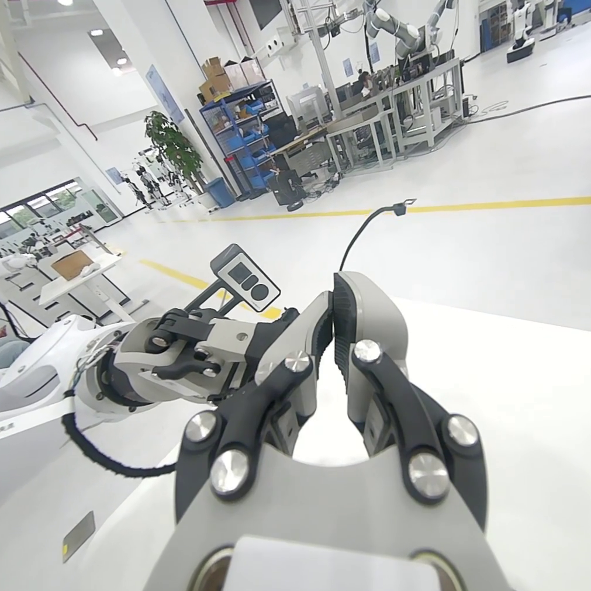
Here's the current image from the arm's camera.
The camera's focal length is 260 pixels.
Would the centre of the photo get closer to the plant if the plant were nudged slightly rightward? Answer in JSON.

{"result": "yes"}

Someone directly behind the camera, looking where it looks, wants to face the plant. Should they turn right or left? Answer in JSON.

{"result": "left"}

